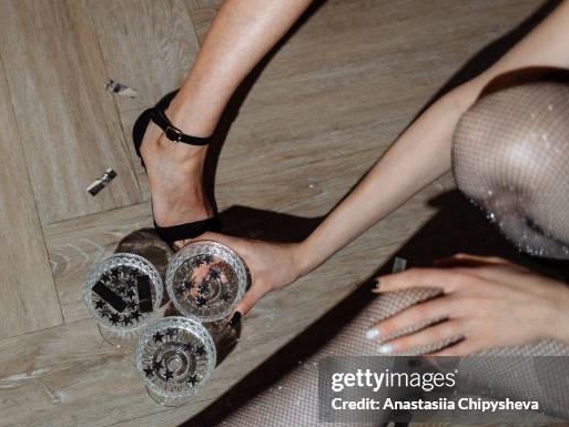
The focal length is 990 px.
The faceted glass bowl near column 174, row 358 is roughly 9.5 centimeters across.
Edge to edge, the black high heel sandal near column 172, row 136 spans 8.2 centimeters.
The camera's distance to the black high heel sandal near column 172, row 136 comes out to 110.2 centimeters.
